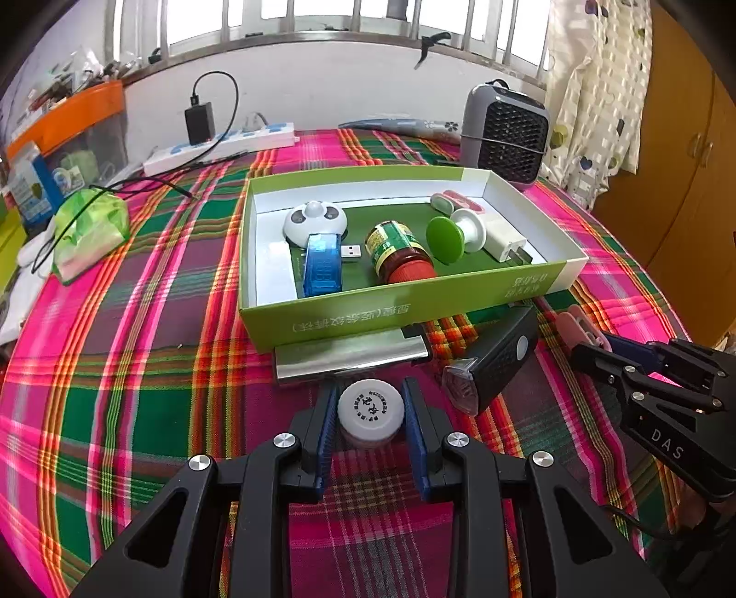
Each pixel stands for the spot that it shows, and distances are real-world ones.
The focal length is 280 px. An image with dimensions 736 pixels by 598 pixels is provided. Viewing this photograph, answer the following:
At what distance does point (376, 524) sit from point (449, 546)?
0.03m

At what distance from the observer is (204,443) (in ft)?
0.34

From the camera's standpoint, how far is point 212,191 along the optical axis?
254mm

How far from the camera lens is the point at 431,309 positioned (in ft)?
0.49

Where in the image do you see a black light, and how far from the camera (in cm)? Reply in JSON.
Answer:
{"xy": [494, 364], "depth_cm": 11.7}

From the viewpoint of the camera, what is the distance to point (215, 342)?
0.458 ft

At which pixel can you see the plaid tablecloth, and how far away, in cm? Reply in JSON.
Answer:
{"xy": [137, 368], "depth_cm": 12.3}

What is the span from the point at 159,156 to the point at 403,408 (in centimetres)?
49.1

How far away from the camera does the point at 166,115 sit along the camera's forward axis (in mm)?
383

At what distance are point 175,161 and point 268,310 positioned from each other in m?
0.39

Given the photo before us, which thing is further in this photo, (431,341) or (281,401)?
(431,341)

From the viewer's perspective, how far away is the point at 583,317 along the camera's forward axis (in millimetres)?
152

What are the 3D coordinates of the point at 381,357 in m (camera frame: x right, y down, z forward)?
(0.007, 0.021, 0.133)

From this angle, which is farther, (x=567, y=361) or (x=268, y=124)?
(x=268, y=124)

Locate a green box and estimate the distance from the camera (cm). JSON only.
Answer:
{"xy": [368, 318], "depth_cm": 13.9}

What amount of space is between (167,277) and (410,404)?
0.19 metres

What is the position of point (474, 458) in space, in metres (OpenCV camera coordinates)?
(0.030, 0.040, 0.068)

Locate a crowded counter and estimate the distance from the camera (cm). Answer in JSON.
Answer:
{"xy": [151, 331], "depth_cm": 14.0}

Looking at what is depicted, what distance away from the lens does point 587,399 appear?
13.0 cm

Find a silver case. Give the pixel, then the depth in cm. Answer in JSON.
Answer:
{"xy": [349, 353], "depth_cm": 13.4}

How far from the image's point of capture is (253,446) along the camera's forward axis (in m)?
0.11

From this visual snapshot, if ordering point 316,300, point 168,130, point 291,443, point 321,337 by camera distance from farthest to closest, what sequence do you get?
point 168,130, point 321,337, point 316,300, point 291,443
